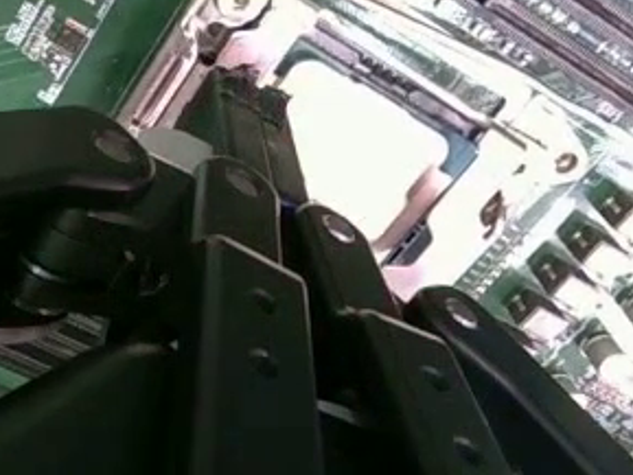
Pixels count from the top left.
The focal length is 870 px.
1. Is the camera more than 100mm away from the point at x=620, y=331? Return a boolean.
True
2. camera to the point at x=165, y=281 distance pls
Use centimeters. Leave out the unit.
11.0
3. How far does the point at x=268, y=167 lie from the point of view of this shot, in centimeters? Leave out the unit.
14.6
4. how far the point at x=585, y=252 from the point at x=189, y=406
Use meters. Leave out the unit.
0.145
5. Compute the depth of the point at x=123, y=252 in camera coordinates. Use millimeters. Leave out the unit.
111
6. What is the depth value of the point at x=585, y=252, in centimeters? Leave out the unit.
20.5
